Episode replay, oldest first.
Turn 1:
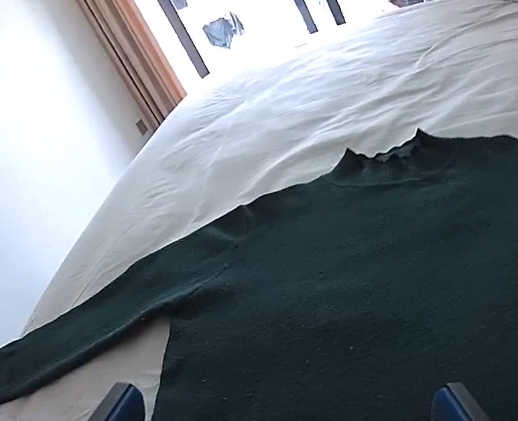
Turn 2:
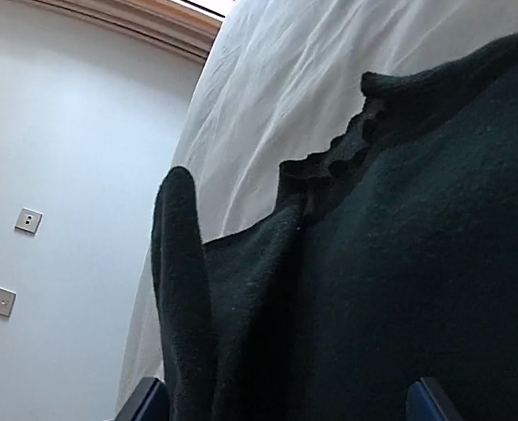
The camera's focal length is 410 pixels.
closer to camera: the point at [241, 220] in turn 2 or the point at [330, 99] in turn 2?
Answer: The point at [330, 99] in turn 2
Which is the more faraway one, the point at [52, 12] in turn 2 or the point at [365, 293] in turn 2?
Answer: The point at [52, 12] in turn 2
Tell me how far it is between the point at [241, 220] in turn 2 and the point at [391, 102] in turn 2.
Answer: 21.0 centimeters
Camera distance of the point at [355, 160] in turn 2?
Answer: 22.0 centimeters
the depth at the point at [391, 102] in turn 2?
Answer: 20.1 centimeters
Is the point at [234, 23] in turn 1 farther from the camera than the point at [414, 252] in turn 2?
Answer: Yes
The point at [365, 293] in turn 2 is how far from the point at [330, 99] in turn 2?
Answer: 19.8 centimeters
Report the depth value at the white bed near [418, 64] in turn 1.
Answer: 76.8 centimeters
